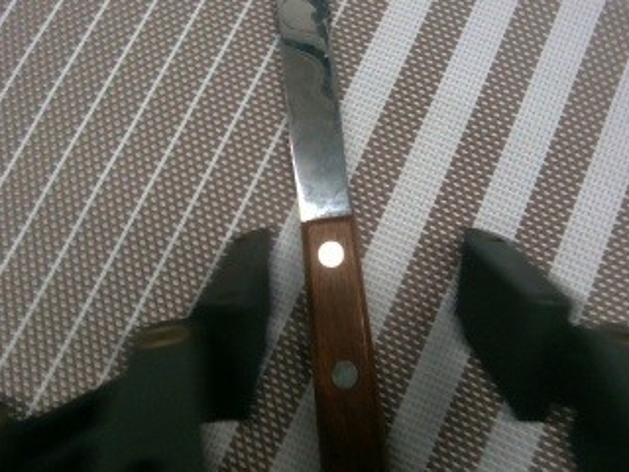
Estimate how far from the lens pixel (x=238, y=366) is.
Options: 28.5 cm | 7.1 cm | 3.5 cm | 14.2 cm
=> 7.1 cm
Estimate how far the striped placemat at (x=57, y=148) lies from the knife at (x=323, y=148) in the physical scene.
Options: 15.3 cm | 7.2 cm | 10.5 cm
=> 7.2 cm
Need depth of the striped placemat at (x=57, y=148) from the camera.
Options: 11.7 cm | 67.3 cm | 37.6 cm | 21.0 cm
=> 11.7 cm
Which would the camera see as farther away: pixel (x=506, y=376) or pixel (x=181, y=83)?
Options: pixel (x=506, y=376) | pixel (x=181, y=83)
=> pixel (x=181, y=83)
